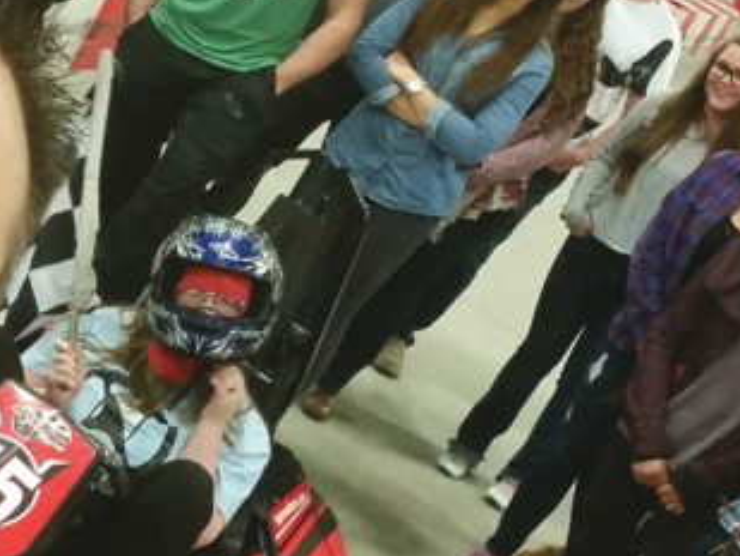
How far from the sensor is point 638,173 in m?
4.63

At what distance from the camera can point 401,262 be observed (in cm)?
451

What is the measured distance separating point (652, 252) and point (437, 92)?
0.65m

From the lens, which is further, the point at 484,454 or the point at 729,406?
the point at 484,454

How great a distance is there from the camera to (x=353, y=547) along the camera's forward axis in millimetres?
4521

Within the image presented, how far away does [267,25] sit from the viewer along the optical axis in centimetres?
406

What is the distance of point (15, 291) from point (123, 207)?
0.90 m

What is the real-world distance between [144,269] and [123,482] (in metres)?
1.26

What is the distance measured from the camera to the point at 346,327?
4.72 meters

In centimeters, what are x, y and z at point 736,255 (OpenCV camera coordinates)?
(82, -5, 393)

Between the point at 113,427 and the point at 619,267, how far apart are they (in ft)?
6.77

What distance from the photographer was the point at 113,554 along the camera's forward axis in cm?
289

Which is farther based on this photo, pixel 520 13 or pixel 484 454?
pixel 484 454

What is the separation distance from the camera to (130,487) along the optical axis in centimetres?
295

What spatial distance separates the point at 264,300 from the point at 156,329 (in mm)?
219

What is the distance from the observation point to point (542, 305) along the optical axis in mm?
4965

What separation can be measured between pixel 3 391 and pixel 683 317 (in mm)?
1754

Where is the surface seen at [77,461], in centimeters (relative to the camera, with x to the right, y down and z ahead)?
(-49, 31, 280)

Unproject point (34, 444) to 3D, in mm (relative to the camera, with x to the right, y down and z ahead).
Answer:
(-555, 275, 2775)

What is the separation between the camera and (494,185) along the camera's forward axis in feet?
15.6
